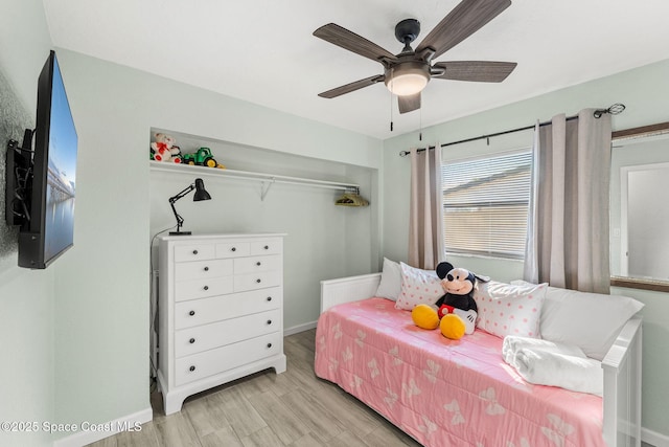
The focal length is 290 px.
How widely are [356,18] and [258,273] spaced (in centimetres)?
198

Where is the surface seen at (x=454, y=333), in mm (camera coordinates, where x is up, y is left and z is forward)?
(-765, -834, 2029)

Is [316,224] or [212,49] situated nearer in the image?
[212,49]

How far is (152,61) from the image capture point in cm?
194

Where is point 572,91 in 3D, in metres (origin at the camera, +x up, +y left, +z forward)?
(1.01, -1.82, 2.22)

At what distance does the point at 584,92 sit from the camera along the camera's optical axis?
2170 millimetres

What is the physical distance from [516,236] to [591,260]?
0.55m

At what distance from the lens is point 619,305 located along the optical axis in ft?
5.98

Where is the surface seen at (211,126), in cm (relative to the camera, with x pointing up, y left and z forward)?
(78, 99, 235)

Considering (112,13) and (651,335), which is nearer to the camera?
(112,13)

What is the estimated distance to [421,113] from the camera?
9.35ft

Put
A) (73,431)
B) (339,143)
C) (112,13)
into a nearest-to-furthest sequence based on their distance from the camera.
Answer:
(112,13)
(73,431)
(339,143)

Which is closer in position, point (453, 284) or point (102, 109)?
point (102, 109)

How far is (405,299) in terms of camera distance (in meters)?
2.70

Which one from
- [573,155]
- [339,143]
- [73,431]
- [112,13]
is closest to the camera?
[112,13]

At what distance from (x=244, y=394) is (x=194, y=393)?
368 millimetres

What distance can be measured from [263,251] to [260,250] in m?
0.03

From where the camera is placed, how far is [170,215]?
2.62 m

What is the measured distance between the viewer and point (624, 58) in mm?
1879

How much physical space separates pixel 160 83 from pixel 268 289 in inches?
71.3

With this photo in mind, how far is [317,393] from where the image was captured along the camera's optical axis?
2.37m

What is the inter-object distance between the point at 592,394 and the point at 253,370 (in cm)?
227

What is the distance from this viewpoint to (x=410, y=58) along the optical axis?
144cm
